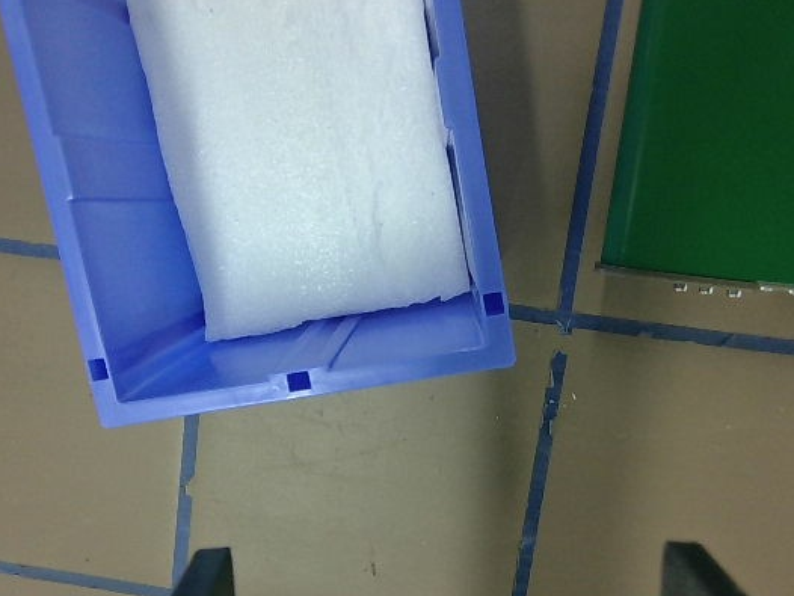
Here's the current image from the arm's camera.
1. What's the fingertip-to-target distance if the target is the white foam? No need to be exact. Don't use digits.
Three hundred thirty-four millimetres
